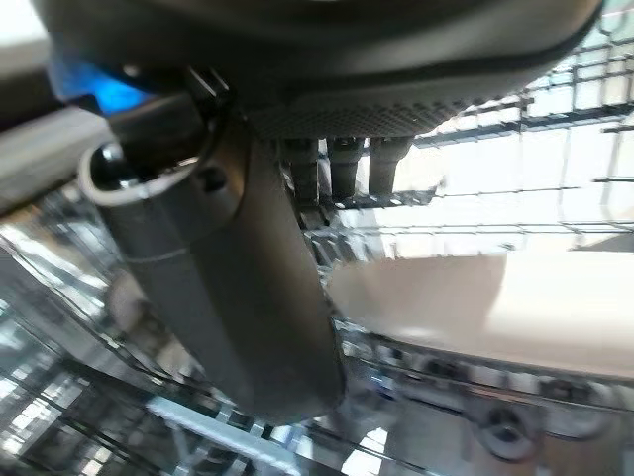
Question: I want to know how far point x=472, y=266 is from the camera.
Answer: 11.0 cm

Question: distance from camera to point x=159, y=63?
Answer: 4.7 cm

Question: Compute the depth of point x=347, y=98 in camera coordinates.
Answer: 5.6 cm

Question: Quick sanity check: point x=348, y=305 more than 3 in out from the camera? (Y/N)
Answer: Y

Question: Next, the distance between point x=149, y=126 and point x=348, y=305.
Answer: 9.7 cm

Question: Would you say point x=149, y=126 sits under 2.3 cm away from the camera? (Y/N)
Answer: N

